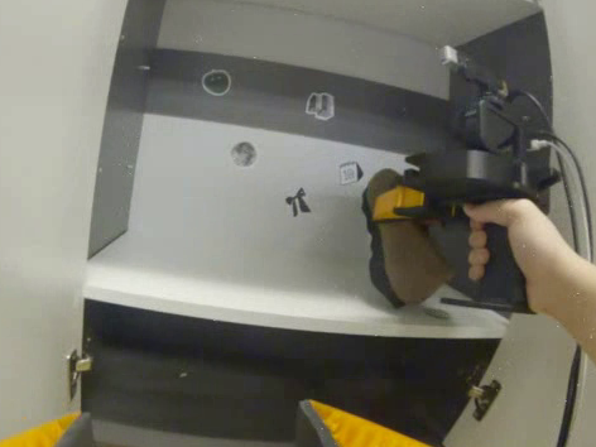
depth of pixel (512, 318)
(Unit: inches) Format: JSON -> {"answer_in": 17.7}
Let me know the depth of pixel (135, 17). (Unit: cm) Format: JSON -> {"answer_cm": 41.0}
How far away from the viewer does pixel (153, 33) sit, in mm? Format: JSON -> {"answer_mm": 514}
